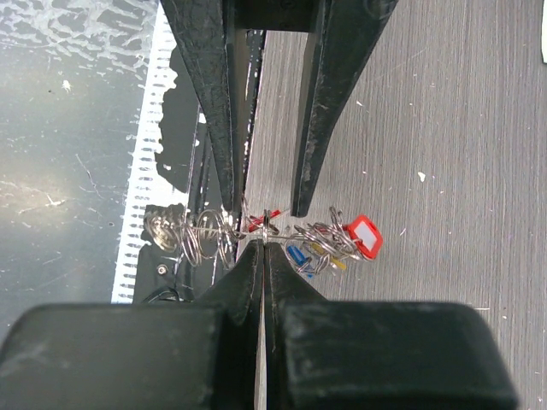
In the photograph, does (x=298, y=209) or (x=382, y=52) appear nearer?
(x=298, y=209)

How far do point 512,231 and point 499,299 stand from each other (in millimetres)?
74

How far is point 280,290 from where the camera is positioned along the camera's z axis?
8.9 cm

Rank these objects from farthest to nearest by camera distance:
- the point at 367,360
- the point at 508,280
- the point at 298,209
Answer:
the point at 508,280 → the point at 298,209 → the point at 367,360

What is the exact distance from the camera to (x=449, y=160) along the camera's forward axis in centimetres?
36.8

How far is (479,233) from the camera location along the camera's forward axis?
360mm

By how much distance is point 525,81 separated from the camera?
14.68 inches

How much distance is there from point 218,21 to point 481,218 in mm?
371

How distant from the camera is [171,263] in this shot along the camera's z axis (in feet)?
1.202

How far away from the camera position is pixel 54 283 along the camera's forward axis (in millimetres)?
369

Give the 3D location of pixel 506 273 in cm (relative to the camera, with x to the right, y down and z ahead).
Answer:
(25.4, 6.9, 35.5)

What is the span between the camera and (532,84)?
372mm

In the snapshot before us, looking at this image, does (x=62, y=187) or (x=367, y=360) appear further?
(x=62, y=187)

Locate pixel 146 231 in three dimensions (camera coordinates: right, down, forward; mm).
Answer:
(-135, 25, 370)

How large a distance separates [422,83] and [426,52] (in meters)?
0.037

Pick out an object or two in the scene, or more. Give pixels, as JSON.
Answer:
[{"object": "keyring", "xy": [192, 235]}, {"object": "blue tag", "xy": [298, 256]}, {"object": "red tag", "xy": [363, 235]}, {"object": "yellow tag", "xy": [335, 261]}]

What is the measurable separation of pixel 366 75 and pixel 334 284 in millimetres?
238

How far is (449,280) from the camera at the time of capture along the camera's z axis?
35.6 cm
